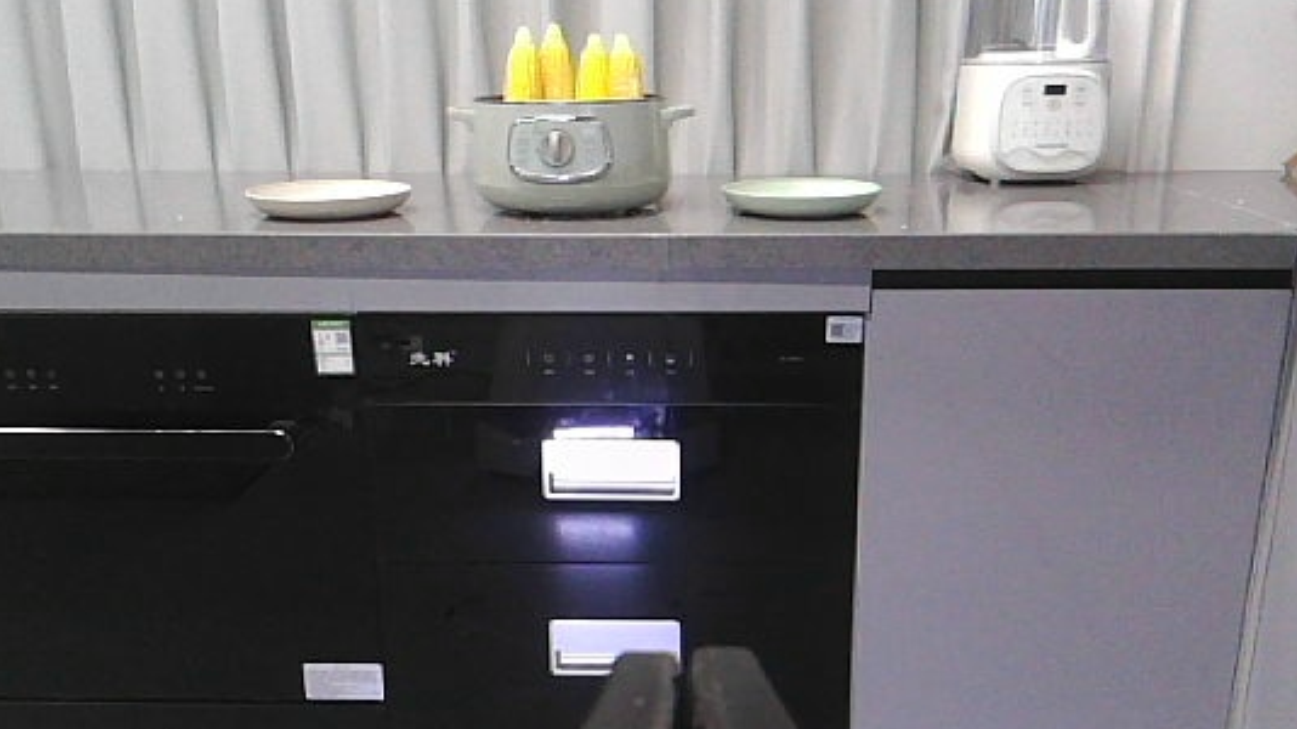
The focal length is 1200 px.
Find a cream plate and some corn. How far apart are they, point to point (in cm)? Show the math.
Cream plate: at (285, 198), depth ≈ 144.9 cm
Corn: at (554, 61), depth ≈ 154.2 cm
Difference in the image plane ≈ 36.8 cm
Depth difference = 154.2 - 144.9 = 9.3 cm
Distance = √(difference in the image plane² + depth difference²) = √(36.8² + 9.3²) = 38.0 cm
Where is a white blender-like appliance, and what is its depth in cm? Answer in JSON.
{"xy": [1031, 117], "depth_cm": 168.1}
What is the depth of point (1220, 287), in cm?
133.3
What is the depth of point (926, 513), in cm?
143.6
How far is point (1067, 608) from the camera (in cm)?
147.2
